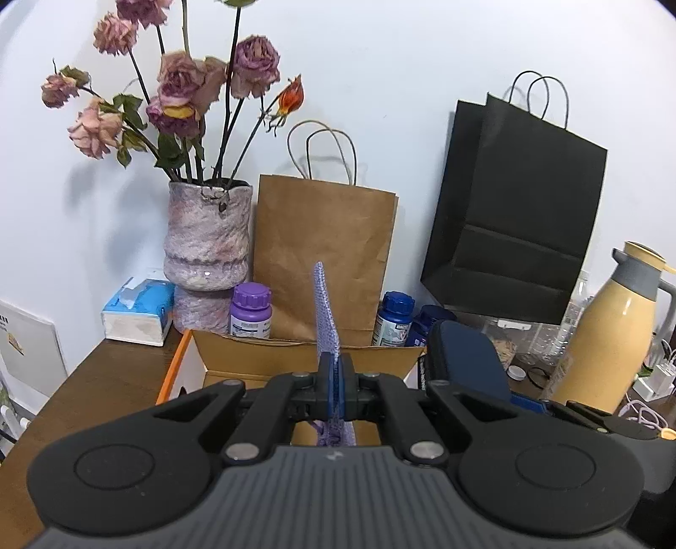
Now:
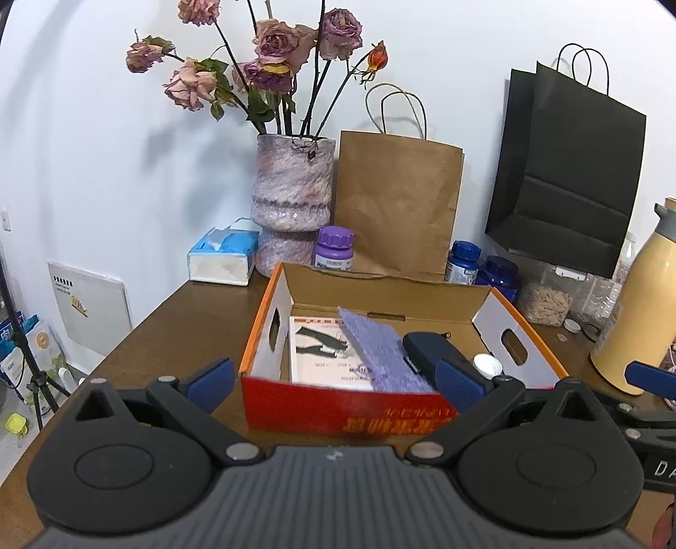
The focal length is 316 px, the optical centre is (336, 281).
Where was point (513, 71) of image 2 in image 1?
[460, 102]
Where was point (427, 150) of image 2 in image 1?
[354, 197]
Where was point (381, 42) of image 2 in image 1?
[298, 77]
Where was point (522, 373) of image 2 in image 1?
hidden
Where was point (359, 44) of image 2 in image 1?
[275, 78]
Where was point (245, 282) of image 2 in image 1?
[160, 342]
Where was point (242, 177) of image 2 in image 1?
[161, 222]
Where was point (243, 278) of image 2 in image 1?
[157, 339]
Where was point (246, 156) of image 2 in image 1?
[164, 199]
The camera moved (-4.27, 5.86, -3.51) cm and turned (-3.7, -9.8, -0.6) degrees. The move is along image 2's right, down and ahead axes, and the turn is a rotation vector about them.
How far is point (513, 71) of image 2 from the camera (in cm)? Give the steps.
Match in image 1: (460, 102)
Lens distortion: too large to triangulate
Depth by eye ~ 39.4 cm
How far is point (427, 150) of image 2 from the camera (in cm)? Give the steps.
Match in image 1: (354, 197)
Lens distortion: too large to triangulate
Depth by eye ~ 44.3 cm
